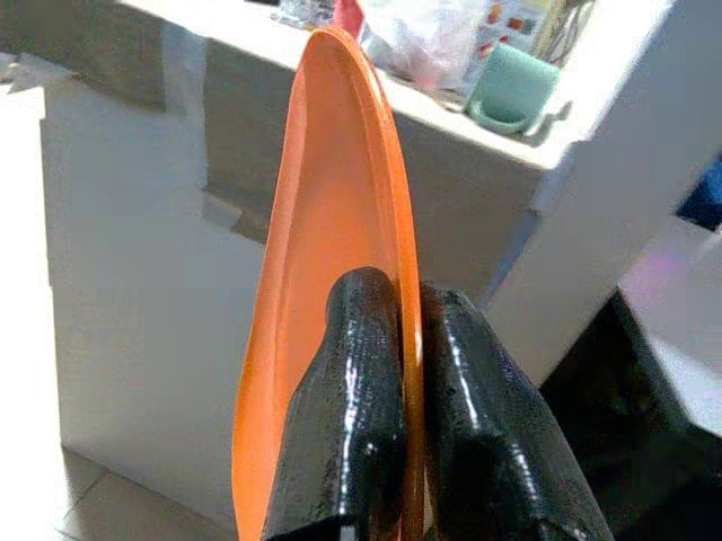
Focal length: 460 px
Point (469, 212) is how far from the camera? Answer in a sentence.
Its depth is about 401 millimetres.
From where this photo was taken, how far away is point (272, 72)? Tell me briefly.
Depth: 395 millimetres.
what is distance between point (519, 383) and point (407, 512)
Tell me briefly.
About 25 millimetres, straight-line.
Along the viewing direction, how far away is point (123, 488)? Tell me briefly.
Approximately 821 millimetres.
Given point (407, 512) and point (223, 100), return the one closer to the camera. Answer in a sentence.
The nearer one is point (407, 512).
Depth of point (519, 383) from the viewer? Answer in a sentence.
I'd estimate 65 millimetres.
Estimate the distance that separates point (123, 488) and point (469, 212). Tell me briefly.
About 814 millimetres.
